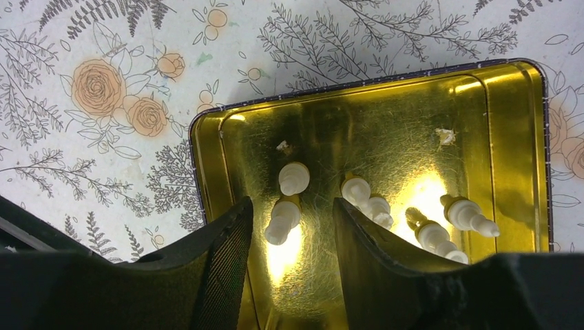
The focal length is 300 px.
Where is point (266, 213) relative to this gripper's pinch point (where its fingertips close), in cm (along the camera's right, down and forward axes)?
(-1.9, 1.3, 5.7)

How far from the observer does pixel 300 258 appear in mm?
209

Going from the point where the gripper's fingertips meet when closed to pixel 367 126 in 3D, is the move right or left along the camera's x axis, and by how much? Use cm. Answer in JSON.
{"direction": "right", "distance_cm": 4.7}

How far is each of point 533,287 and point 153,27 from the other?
0.23 m

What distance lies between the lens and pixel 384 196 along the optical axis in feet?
0.64

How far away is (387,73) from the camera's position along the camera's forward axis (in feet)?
0.62

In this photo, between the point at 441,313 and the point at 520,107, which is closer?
the point at 441,313

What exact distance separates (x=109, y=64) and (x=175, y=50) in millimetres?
50

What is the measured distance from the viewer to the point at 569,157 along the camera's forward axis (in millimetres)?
186

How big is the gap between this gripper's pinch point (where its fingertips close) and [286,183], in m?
0.03

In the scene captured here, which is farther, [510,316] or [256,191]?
[256,191]

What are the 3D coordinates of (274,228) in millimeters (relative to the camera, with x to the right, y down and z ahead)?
(-12, 34, 168)

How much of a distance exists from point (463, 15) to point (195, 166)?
181 mm

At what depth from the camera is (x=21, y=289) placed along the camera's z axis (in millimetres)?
32

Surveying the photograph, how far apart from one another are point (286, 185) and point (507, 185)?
0.428 feet

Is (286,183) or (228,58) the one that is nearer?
(286,183)

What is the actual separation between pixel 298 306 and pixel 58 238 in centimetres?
19.3

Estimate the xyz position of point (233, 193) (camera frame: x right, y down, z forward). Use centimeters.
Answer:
(-4.3, 1.7, 20.6)

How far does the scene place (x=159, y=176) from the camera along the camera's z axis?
0.699 ft

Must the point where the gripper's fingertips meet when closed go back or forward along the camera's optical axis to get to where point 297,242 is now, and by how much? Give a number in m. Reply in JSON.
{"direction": "forward", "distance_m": 0.058}

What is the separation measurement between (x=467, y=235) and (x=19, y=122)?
12.87 inches

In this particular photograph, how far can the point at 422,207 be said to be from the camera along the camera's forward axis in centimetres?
19.6

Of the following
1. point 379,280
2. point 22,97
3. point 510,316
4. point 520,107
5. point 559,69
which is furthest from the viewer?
point 22,97

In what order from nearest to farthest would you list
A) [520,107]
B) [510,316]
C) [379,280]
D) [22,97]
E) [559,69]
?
[510,316] < [379,280] < [520,107] < [559,69] < [22,97]

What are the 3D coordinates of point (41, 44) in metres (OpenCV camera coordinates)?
(-0.177, -0.087, 0.206)

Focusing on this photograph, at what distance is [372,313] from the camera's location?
0.246ft

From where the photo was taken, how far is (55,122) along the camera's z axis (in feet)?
0.70
